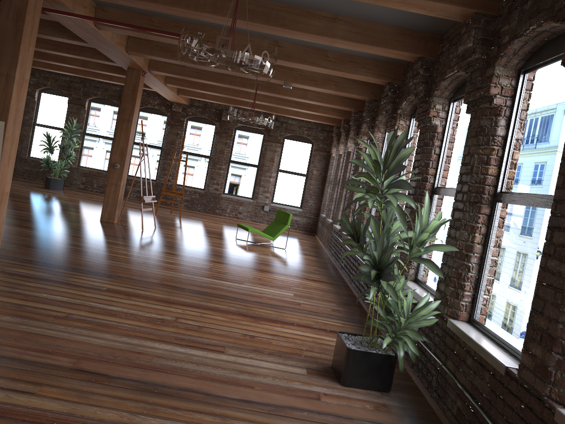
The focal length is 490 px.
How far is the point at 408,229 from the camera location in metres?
5.41

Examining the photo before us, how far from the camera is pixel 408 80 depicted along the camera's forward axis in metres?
6.48

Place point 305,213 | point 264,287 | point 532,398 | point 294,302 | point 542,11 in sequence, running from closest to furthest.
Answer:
point 532,398, point 542,11, point 294,302, point 264,287, point 305,213

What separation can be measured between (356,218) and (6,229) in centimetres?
556

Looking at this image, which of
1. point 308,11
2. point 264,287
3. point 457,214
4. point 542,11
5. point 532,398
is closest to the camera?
point 532,398

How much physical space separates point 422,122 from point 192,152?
10102 millimetres

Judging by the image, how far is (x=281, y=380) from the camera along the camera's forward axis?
3765 millimetres

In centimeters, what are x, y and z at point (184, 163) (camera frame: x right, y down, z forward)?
(-296, -79, 1469)

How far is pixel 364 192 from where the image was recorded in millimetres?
3862

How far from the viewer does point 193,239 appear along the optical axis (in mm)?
9589

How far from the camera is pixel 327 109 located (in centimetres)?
1120

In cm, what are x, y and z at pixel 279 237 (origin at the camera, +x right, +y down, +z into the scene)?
(-8, 123, 1246)

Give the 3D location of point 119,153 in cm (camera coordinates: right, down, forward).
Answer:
(-323, -72, 969)

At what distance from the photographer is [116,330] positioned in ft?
13.6

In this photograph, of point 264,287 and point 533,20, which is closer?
point 533,20

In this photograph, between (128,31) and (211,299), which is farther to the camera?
(128,31)

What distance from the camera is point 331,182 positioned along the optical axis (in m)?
14.1

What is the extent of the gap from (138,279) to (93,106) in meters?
10.2

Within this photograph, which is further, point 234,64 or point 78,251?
point 78,251

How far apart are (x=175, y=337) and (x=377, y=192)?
214cm

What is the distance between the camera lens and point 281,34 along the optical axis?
18.2 feet

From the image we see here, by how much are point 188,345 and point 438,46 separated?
158 inches

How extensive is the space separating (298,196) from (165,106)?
15.7 feet
